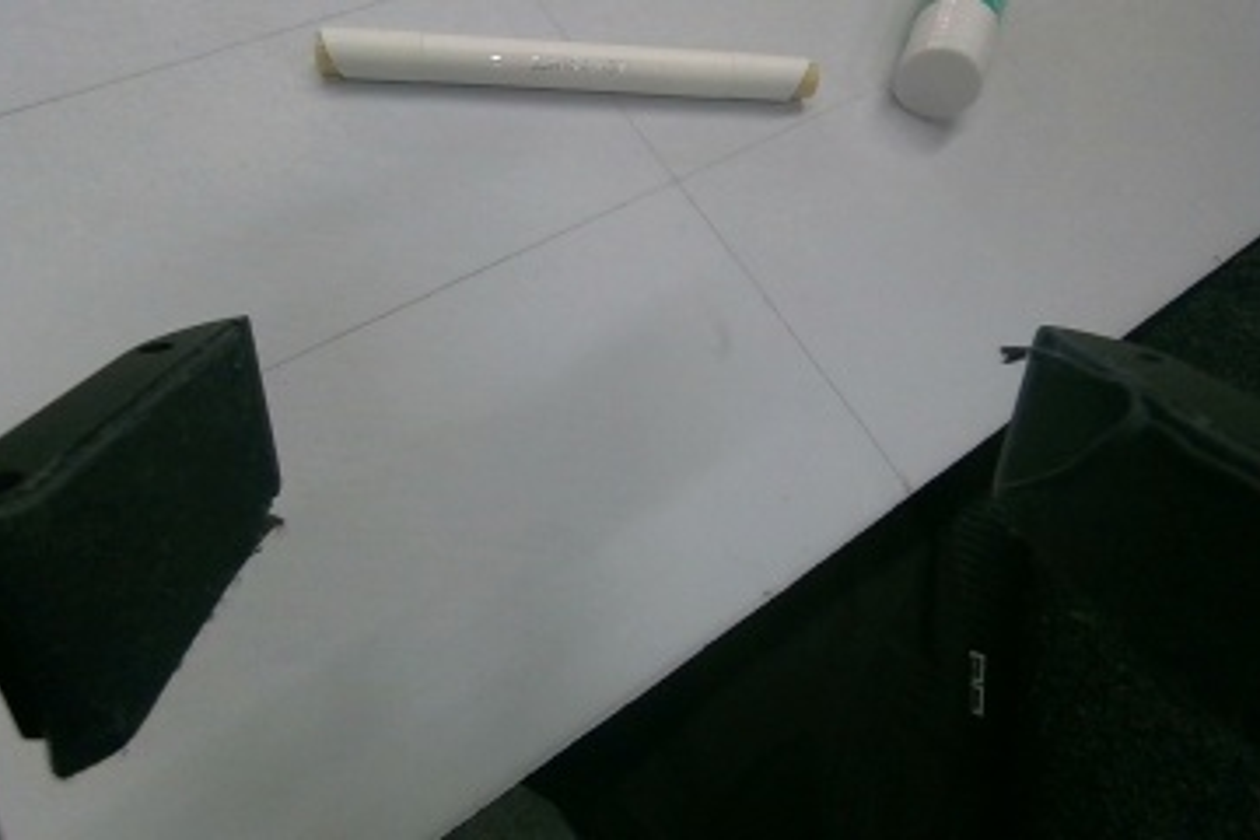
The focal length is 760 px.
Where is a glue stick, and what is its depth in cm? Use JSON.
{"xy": [946, 54], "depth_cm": 22.6}
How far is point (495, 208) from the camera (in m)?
0.204
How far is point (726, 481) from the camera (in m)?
0.187
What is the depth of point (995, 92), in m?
0.256
